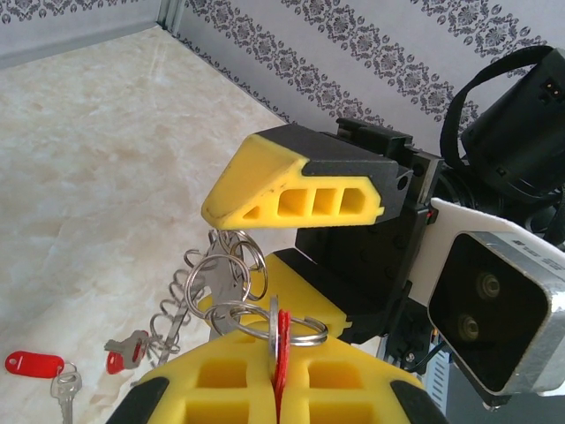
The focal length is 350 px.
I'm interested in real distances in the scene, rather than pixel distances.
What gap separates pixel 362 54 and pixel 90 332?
26.21 inches

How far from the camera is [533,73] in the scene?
0.543ft

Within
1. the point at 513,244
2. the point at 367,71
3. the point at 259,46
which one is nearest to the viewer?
the point at 513,244

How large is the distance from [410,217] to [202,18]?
32.46 inches

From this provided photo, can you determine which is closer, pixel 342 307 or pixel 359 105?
pixel 342 307

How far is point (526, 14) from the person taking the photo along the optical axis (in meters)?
0.554

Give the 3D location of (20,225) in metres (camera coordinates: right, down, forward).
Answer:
(-0.297, 0.013, 0.398)

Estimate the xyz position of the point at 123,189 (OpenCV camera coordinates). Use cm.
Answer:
(-21.6, -3.6, 48.6)

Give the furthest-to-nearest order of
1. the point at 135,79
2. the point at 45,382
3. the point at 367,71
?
the point at 367,71 → the point at 135,79 → the point at 45,382

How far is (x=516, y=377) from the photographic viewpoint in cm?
10.5

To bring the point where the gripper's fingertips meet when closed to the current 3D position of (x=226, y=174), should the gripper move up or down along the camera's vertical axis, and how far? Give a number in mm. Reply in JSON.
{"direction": "up", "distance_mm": 49}

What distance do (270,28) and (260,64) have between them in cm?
7.9

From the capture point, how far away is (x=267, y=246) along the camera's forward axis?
1.786 feet

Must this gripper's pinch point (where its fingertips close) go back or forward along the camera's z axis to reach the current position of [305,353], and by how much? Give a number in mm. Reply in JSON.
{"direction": "back", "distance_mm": 20}

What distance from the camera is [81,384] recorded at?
33.8cm

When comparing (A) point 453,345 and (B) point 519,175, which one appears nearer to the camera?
(A) point 453,345

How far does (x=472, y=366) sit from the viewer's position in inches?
4.73

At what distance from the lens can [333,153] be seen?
0.401ft

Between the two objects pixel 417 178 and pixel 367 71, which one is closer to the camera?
pixel 417 178

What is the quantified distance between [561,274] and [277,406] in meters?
0.100

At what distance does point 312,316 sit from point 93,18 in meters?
0.739

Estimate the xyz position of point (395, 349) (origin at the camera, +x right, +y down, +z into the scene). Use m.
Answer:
(0.170, 0.193, 0.495)

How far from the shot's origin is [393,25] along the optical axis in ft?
2.105

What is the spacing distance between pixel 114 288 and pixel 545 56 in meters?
0.431

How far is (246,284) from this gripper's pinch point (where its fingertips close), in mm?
44

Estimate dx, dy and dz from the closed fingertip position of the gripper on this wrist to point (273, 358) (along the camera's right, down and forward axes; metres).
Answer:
(-0.001, -0.007, -0.027)

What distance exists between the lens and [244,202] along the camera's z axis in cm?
11.2
